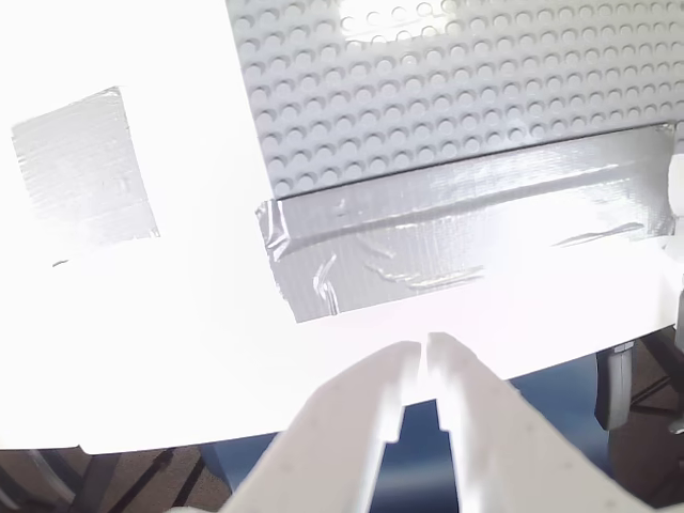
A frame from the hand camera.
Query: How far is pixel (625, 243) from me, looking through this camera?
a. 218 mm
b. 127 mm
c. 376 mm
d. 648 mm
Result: a
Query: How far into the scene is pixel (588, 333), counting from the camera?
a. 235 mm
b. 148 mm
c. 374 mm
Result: a
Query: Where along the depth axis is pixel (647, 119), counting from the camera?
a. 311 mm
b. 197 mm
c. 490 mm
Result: b
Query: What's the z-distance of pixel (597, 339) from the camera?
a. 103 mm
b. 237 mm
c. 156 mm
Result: b
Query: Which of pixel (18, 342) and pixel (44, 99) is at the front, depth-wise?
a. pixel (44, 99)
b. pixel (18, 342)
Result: a
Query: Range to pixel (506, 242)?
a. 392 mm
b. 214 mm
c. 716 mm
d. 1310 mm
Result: b
